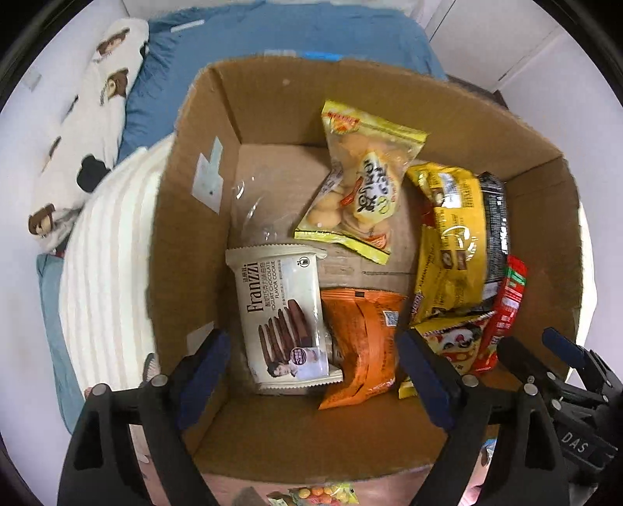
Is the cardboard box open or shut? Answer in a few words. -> Open at the top
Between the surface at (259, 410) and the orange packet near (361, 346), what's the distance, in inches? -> 3.8 in
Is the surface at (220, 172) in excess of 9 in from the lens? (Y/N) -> N
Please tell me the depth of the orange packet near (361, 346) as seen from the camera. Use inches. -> 6.3 in
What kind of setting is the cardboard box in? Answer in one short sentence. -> It is in what looks like a bedroom, with bedding behind it.
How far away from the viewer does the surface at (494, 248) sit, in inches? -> 6.8 in
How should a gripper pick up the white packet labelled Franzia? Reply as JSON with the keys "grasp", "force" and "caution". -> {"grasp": "pinch it across its narrower width or by a sealed end", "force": "gentle", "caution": "avoid squeezing hard, as the contents may break or the wrapper may tear"}
